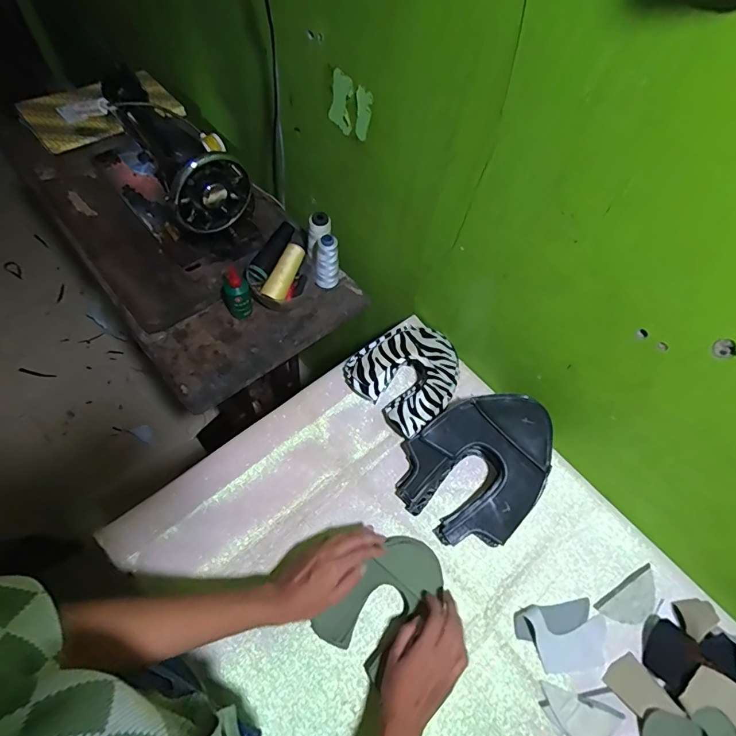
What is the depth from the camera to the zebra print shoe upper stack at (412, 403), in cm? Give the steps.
Opposite edges: (365, 399), (442, 333)
Real size across the view ≈ 17.0 cm
Apparent size = √((442 - 365)² + (399 - 333)²) = 101 px
Focal length ≈ 430 px
Depth = focal length × real size / apparent size = 430 × 17.0 / 101 = 72.4 cm
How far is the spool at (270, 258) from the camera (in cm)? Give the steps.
Opposite edges: (291, 223), (250, 285)
Real size across the view ≈ 13.3 cm
Apparent size = √((291 - 250)² + (285 - 223)²) = 74 px
Depth = focal length × real size / apparent size = 430 × 13.3 / 74 = 77.3 cm
